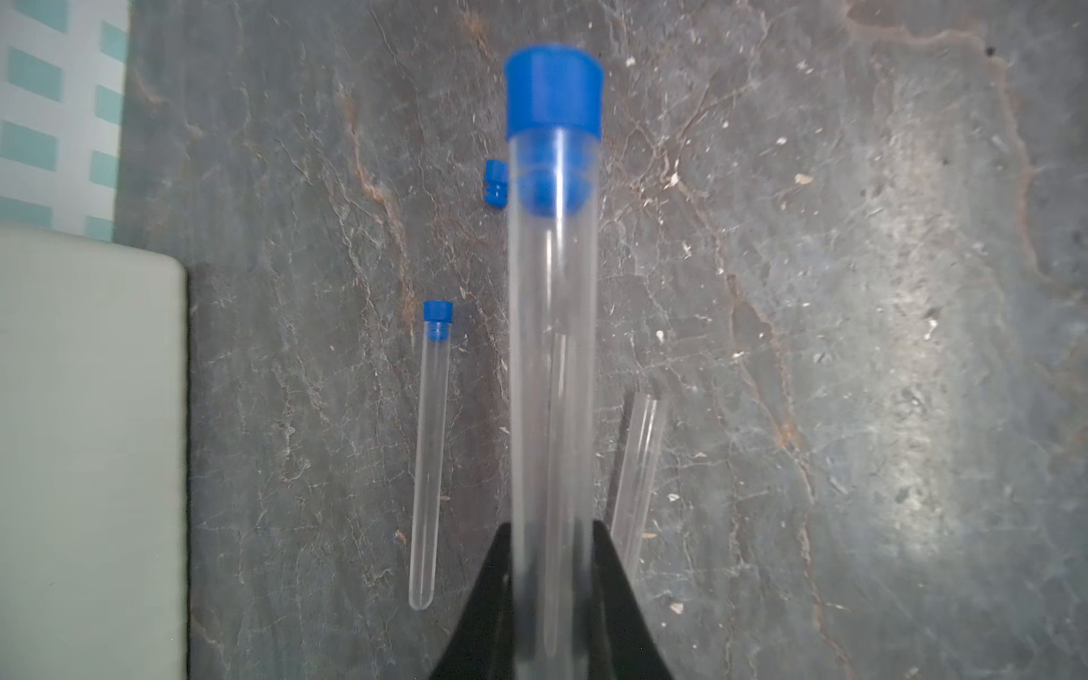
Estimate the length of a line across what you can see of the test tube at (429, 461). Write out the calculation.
True size ≈ 16.6 cm
Edges: (422, 609), (438, 300)
Size in the image = √((438 − 422)² + (609 − 300)²) = 309 px
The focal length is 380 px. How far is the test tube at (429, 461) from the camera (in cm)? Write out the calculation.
Depth = focal length × true size ÷ size in the image = 380 × 16.6 ÷ 309 = 20.4 cm
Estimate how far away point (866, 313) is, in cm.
15.7
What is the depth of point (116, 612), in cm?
24.0
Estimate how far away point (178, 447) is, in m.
0.281
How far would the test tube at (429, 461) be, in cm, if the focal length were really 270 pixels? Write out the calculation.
Depth = focal length × true size ÷ size in the image = 270 × 16.6 ÷ 309 = 14.5 cm
